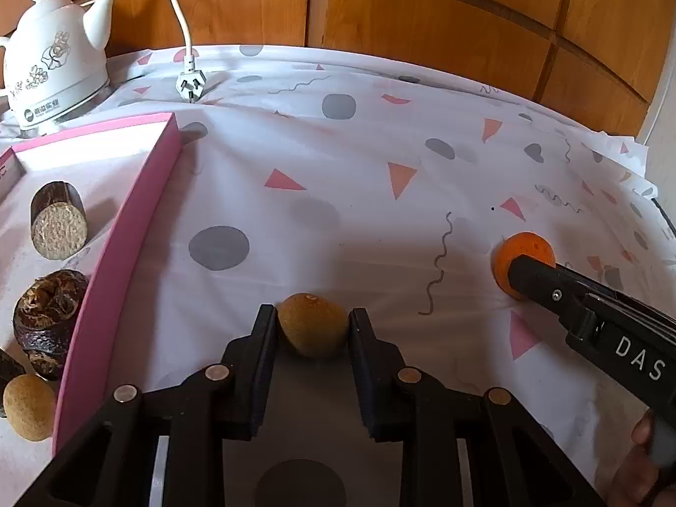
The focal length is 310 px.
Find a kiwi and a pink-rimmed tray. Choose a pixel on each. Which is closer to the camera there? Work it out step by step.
Kiwi: pixel (314, 323), depth ≈ 10.5 cm
Pink-rimmed tray: pixel (107, 161), depth ≈ 19.3 cm
Depths: 10.5 < 19.3
Closer to the camera: kiwi
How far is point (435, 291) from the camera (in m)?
0.14
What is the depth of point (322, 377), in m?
0.11
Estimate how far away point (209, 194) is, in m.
0.17
